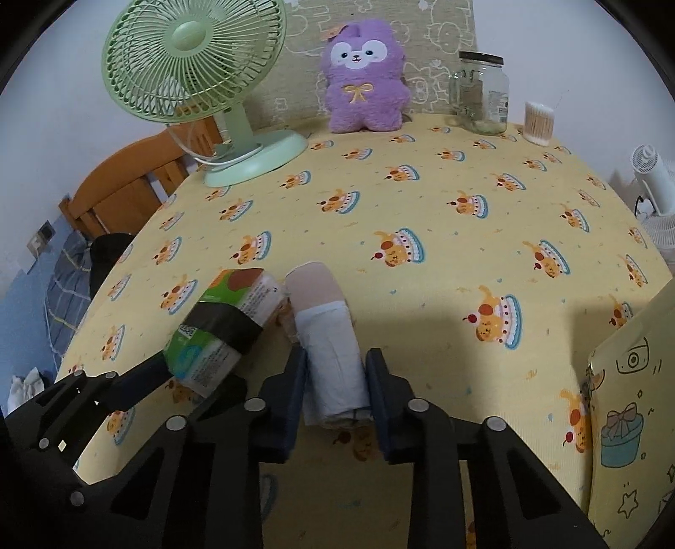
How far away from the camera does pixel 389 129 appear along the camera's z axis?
13.61 inches

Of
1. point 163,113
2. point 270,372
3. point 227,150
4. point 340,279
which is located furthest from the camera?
point 227,150

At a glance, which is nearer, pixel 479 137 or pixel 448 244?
pixel 448 244

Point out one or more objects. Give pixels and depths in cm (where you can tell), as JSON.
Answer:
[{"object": "purple plush toy", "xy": [365, 80], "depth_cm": 29.5}, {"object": "tissue pack", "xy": [224, 321], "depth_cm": 12.1}, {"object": "yellow printed bag", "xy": [624, 380]}]

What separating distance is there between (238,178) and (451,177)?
268mm

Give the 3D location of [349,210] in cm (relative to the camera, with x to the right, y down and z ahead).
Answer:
(1.3, -7.0, 22.0)

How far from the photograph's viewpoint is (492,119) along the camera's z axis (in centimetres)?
28.9

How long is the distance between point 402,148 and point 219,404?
33.7cm

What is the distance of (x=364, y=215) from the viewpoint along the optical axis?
0.211 m

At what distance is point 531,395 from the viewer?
3.85 inches

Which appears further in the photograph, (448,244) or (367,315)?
(448,244)

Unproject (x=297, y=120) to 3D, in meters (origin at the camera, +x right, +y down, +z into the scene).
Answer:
(-0.080, -0.355, 0.454)

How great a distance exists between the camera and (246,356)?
0.479ft

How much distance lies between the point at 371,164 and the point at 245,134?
20.8 centimetres

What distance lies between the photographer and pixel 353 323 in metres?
0.148

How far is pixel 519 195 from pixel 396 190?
0.423ft

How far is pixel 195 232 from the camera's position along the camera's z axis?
0.837 feet

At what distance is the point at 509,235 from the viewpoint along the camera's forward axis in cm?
16.8
